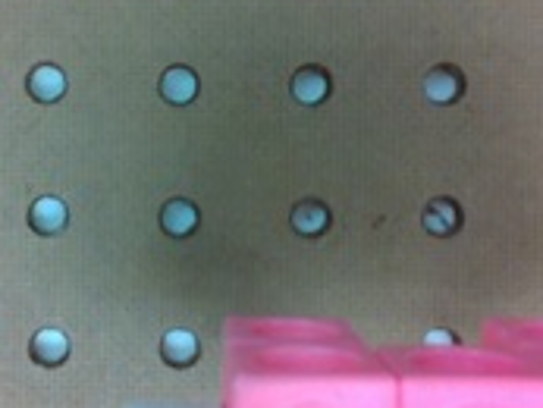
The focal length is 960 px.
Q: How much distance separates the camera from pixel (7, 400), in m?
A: From the viewpoint of this photo, pixel (7, 400) is 0.183 m away.
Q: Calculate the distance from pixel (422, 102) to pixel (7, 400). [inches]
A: A string stretched from pixel (422, 102) to pixel (7, 400) would measure 3.9 in.
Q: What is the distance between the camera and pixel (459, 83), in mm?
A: In this image, the depth of pixel (459, 83) is roughly 188 mm.
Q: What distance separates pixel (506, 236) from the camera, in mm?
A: The range from the camera to pixel (506, 236) is 190 mm.
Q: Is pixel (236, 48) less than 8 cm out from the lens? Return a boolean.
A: false
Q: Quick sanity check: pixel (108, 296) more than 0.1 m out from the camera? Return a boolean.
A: true
